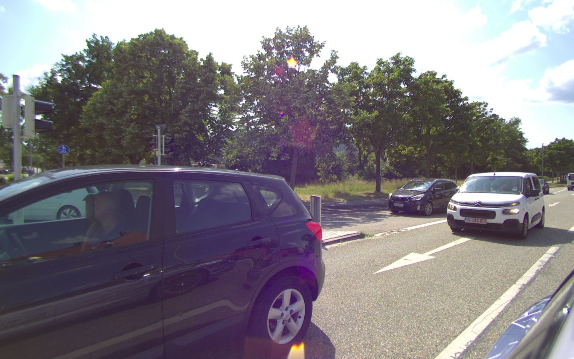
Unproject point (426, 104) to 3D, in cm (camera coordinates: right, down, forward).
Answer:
(1219, -586, 2526)

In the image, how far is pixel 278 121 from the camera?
19.1 meters

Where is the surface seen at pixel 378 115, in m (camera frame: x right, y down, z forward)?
(7.48, -4.54, 23.22)

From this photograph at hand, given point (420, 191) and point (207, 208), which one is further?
point (420, 191)

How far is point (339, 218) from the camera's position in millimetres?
11668

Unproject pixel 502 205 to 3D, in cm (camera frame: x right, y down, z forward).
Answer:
(555, 72, 750)

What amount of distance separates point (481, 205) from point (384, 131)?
51.7 feet

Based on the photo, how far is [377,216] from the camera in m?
12.3

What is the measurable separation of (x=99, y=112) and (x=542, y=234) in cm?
2344

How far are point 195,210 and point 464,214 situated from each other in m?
7.56

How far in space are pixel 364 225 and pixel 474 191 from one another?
3.25 m

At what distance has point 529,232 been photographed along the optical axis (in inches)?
302

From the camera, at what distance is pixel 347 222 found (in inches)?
409

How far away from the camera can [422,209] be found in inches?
498

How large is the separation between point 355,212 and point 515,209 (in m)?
6.38

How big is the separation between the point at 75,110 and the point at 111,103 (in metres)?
11.2

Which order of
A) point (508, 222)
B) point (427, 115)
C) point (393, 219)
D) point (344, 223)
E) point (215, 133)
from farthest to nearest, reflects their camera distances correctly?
point (427, 115) → point (215, 133) → point (393, 219) → point (344, 223) → point (508, 222)

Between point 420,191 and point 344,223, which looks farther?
point 420,191

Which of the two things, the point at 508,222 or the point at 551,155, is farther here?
the point at 551,155

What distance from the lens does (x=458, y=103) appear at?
29.6m

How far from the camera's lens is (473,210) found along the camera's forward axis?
7960mm

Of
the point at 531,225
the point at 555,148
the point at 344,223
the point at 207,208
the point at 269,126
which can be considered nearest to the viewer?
the point at 207,208

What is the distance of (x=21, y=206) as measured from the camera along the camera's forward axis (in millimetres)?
1500
